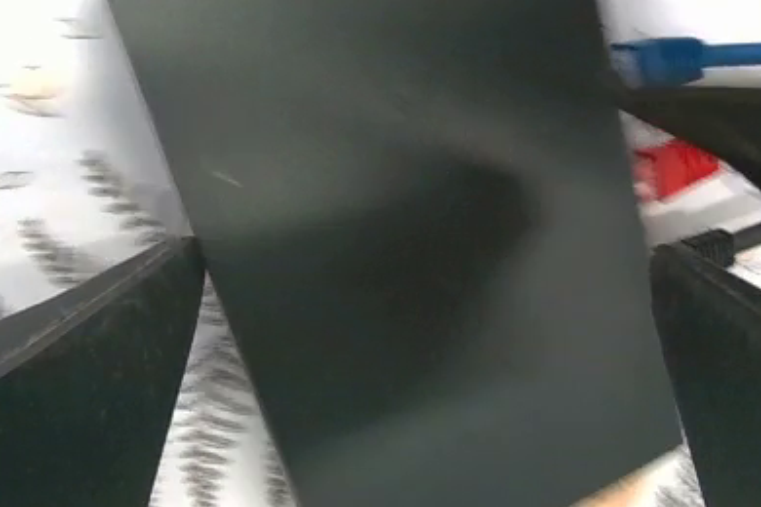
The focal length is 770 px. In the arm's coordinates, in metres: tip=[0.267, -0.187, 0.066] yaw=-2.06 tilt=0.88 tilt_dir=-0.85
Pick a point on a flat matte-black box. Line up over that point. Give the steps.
Flat matte-black box: at (389, 262)
Going straight down, the gripper lands at: (396, 250)
Gap right in the picture ≈ -0.002 m
Gap up in the picture ≈ -0.002 m
Picture right, in the arm's axes = (cos(yaw), sin(yaw)) = (cos(-2.06), sin(-2.06)) = (-0.470, -0.883)
Picture up, in the arm's axes = (-sin(yaw), cos(yaw)) = (0.883, -0.470)
Move = gap right · picture right + gap up · picture up = -0.002 · (-0.470, -0.883) + (-0.002) · (0.883, -0.470) = (-0.001, 0.003) m
Target = tip + move = (0.267, -0.187) + (-0.001, 0.003) = (0.266, -0.184) m
Length of the move = √((-0.001)² + 0.003²) = 0.003 m
Lined up already (within 0.02 m)? 0.003 < 0.02, so yes
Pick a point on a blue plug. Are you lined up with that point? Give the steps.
Blue plug: at (662, 61)
Going straight down, the gripper lands at: (396, 250)
Gap right in the picture ≈ 0.068 m
Gap up in the picture ≈ 0.042 m
Picture right, in the arm's axes = (cos(yaw), sin(yaw)) = (cos(-2.06), sin(-2.06)) = (-0.470, -0.883)
Picture up, in the arm's axes = (-sin(yaw), cos(yaw)) = (0.883, -0.470)
Move = gap right · picture right + gap up · picture up = 0.068 · (-0.470, -0.883) + 0.042 · (0.883, -0.470) = (0.005, -0.080) m
Target = tip + move = (0.267, -0.187) + (0.005, -0.080) = (0.272, -0.267) m
Length of the move = √(0.005² + (-0.080)²) = 0.080 m
Lined up (within 0.02 m)? 0.080 ≥ 0.02, so no
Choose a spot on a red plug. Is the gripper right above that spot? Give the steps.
Red plug: at (666, 164)
Going straight down, the gripper lands at: (396, 250)
Gap right in the picture ≈ 0.082 m
Gap up in the picture ≈ 0.016 m
Picture right, in the arm's axes = (cos(yaw), sin(yaw)) = (cos(-2.06), sin(-2.06)) = (-0.470, -0.883)
Picture up, in the arm's axes = (-sin(yaw), cos(yaw)) = (0.883, -0.470)
Move = gap right · picture right + gap up · picture up = 0.082 · (-0.470, -0.883) + 0.016 · (0.883, -0.470) = (-0.024, -0.080) m
Target = tip + move = (0.267, -0.187) + (-0.024, -0.080) = (0.243, -0.267) m
Length of the move = √((-0.024)² + (-0.080)²) = 0.084 m
Lined up (within 0.02 m)? 0.084 ≥ 0.02, so no
